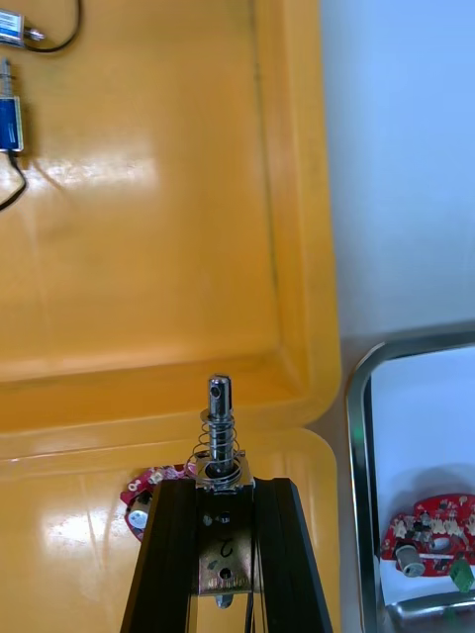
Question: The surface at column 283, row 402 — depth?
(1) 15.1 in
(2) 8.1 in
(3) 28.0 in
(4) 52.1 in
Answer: 2

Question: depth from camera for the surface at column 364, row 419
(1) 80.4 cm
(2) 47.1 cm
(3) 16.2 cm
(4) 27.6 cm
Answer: 4

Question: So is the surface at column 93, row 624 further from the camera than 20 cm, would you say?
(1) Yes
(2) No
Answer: 1

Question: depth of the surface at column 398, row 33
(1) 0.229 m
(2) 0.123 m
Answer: 1

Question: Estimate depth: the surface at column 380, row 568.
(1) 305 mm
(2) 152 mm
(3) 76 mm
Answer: 1

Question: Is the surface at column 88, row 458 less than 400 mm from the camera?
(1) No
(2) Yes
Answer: 2

